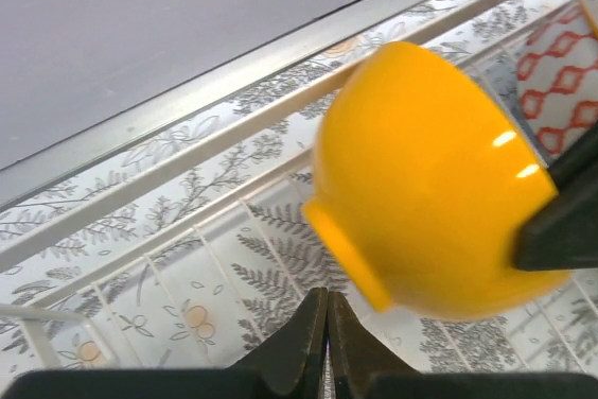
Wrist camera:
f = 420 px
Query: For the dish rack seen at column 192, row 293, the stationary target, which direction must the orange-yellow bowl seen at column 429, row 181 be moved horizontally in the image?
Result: left
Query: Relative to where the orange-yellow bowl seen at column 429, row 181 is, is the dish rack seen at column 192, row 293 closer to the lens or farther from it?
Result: farther
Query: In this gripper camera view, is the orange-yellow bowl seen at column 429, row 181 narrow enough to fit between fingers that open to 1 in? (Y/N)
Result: N
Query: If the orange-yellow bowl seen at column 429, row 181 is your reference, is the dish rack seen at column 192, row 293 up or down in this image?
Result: down
